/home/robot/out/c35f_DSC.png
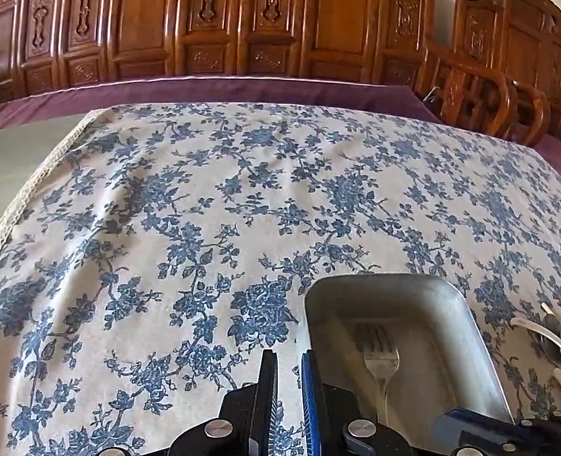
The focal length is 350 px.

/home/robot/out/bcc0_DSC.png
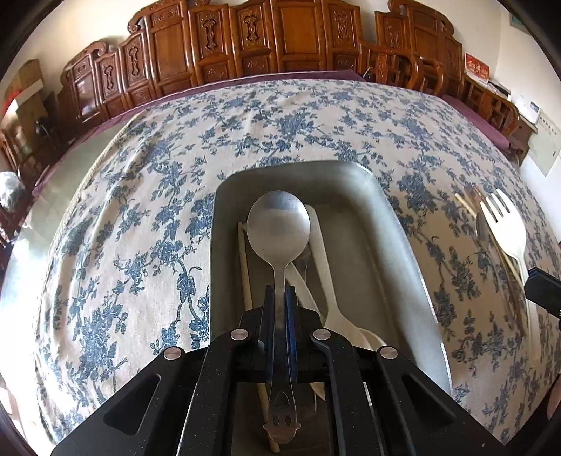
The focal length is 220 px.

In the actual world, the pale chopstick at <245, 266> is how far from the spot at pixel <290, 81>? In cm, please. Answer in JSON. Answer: {"result_cm": 51.8}
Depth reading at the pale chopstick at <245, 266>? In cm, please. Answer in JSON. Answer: {"result_cm": 17.2}
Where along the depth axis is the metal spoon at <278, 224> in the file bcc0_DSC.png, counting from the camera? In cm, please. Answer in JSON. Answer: {"result_cm": 14.8}
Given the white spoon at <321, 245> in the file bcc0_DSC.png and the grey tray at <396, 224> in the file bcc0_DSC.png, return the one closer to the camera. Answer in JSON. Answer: {"result": "grey tray"}
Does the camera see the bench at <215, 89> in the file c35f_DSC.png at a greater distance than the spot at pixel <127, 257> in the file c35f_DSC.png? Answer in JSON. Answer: {"result": true}
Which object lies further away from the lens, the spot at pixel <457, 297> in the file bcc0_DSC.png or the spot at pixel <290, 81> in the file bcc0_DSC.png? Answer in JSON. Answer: {"result": "spot at pixel <290, 81> in the file bcc0_DSC.png"}
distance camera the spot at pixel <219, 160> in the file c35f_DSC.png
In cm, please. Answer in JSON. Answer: {"result_cm": 44.5}
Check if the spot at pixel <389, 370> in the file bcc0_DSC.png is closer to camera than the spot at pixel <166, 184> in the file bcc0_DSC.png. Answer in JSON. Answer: {"result": true}
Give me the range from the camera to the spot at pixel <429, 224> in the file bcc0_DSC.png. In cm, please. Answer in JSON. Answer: {"result_cm": 18.9}
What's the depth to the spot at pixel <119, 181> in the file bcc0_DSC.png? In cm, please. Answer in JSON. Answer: {"result_cm": 25.5}
